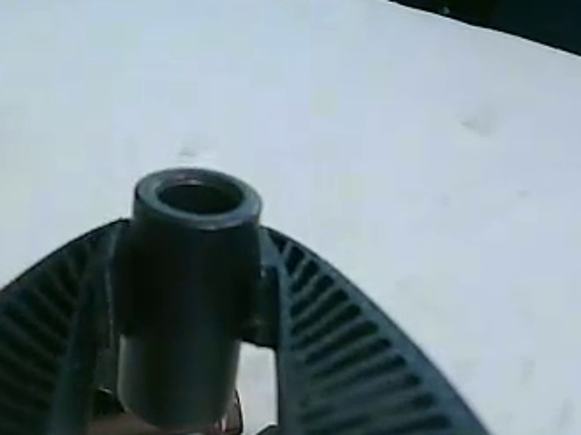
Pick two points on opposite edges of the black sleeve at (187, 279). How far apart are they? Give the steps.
Physical size ≈ 4.3 cm
Opposite edges: (170, 428), (201, 169)
Apparent size = √((201 - 170)² + (428 - 169)²) = 261 px
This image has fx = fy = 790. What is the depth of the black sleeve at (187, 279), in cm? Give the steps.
Distance = focal length × physical size / apparent size = 790 × 4.3 / 261 = 13.0 cm
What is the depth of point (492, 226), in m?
0.313
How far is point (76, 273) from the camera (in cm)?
11.9
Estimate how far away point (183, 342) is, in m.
0.125
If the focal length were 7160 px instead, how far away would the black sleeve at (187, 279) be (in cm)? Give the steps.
Distance = focal length × physical size / apparent size = 7160 × 4.3 / 261 = 118.0 cm
